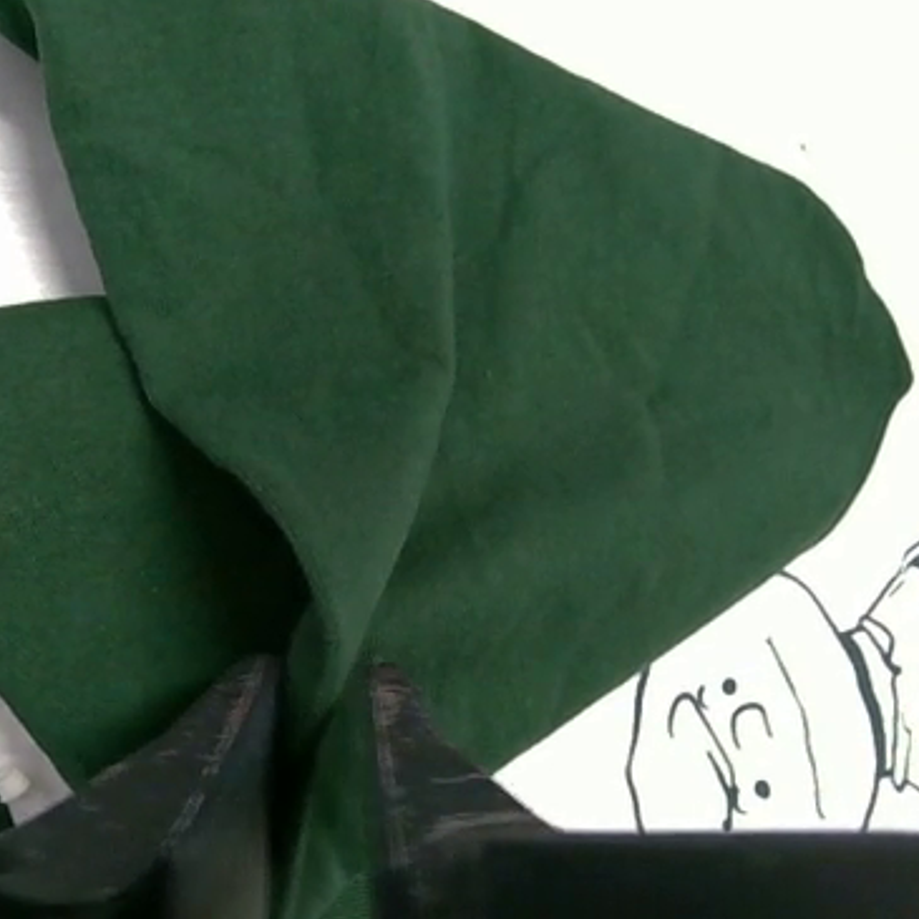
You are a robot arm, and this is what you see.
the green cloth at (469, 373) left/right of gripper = right
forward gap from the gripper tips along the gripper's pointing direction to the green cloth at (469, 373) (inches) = 2.8
